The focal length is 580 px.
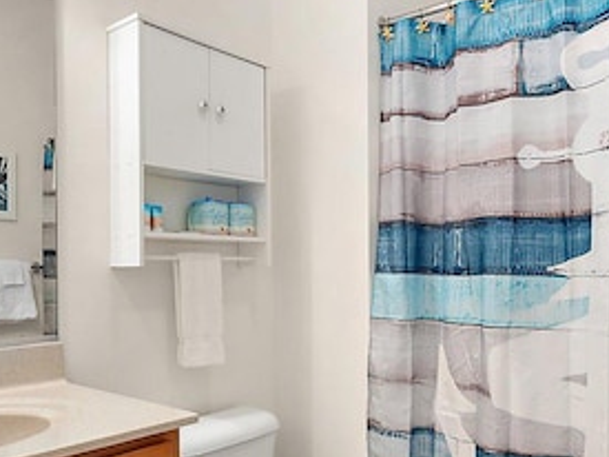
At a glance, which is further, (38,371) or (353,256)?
(353,256)

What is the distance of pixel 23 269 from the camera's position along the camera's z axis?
1.43 m

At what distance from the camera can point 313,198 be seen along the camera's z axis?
197 cm

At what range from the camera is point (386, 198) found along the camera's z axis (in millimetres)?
1803

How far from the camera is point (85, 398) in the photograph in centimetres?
132

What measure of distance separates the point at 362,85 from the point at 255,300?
2.59 feet

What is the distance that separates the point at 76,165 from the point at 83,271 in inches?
10.9

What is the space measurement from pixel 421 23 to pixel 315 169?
56 centimetres

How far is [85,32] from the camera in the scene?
1.59 m

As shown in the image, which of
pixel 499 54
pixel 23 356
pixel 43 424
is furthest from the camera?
pixel 499 54

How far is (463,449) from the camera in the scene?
1655 mm

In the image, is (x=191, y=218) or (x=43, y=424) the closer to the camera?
(x=43, y=424)

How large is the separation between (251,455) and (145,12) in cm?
131

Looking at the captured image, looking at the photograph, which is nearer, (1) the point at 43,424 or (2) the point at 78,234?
(1) the point at 43,424

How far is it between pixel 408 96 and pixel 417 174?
0.24 meters

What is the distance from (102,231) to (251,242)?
482 mm

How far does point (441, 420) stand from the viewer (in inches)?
67.0

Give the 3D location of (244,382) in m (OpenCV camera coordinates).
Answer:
(-0.20, 0.52, 1.94)

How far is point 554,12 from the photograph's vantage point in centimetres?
157

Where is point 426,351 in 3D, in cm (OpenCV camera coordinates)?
(37, 38, 175)

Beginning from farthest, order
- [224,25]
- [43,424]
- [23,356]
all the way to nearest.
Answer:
1. [224,25]
2. [23,356]
3. [43,424]

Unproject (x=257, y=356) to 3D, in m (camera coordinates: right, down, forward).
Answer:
(-0.16, 0.44, 1.99)

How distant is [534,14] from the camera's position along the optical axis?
161cm
